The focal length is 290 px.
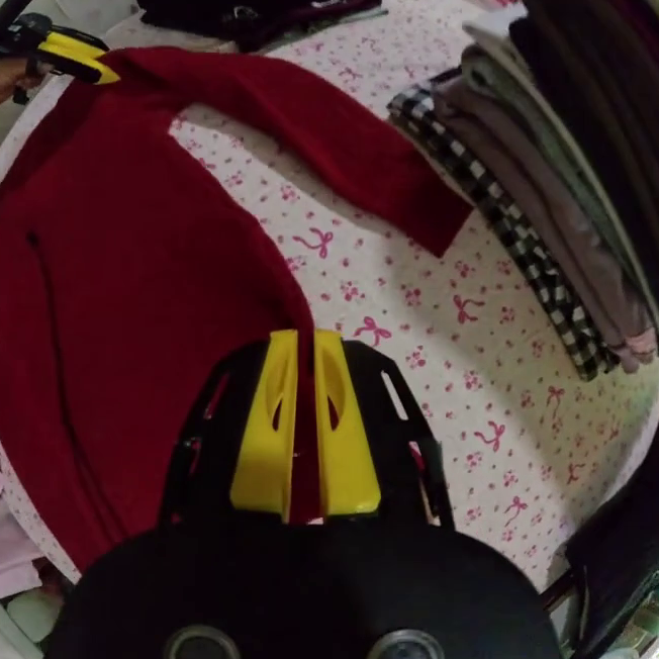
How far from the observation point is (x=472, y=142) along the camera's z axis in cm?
21.0

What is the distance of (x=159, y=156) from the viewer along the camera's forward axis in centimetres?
22.7

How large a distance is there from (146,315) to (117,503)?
17.5 centimetres

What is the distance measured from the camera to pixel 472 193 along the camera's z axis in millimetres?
246

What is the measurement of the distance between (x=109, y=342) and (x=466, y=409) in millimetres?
319

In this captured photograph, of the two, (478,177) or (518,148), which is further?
(478,177)

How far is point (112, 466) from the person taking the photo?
0.186 m

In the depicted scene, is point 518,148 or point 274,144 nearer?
point 518,148

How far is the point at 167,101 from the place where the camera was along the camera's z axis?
0.236 metres

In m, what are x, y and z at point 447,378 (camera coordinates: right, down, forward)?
(0.100, 0.041, 0.230)

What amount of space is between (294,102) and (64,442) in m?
0.395

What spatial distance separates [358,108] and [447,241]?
0.156 metres

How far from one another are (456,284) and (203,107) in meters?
0.335

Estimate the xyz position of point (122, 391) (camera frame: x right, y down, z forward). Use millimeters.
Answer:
(-175, 53, 198)

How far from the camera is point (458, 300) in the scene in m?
0.239

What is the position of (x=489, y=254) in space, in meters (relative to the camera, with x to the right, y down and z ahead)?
(0.155, -0.071, 0.247)

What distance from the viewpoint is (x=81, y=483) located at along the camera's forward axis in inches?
6.89

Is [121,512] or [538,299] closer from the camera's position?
[121,512]

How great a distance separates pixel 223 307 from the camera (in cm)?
22.0

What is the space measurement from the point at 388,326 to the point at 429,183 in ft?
0.442

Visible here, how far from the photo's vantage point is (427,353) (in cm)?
23.1
